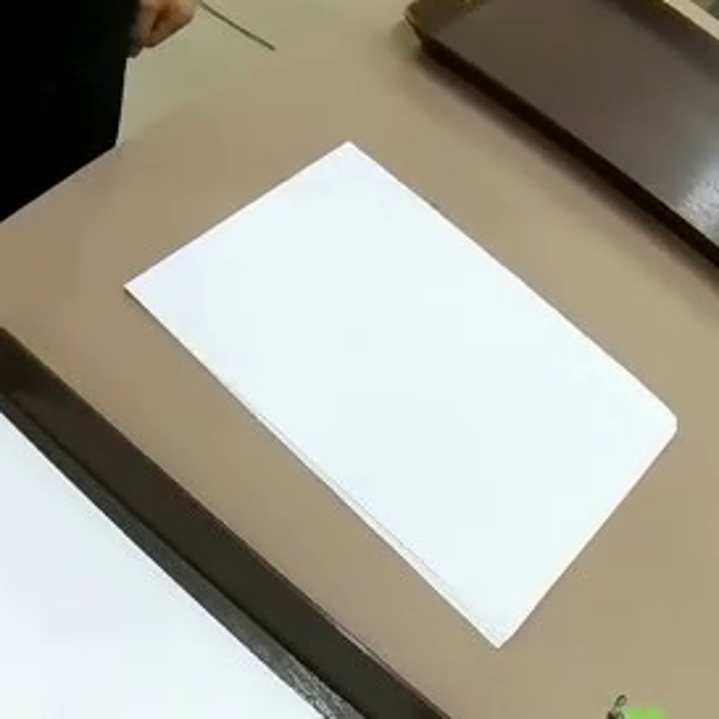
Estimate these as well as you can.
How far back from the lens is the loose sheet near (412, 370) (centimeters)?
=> 56.5
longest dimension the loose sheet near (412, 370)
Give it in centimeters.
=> 29.8
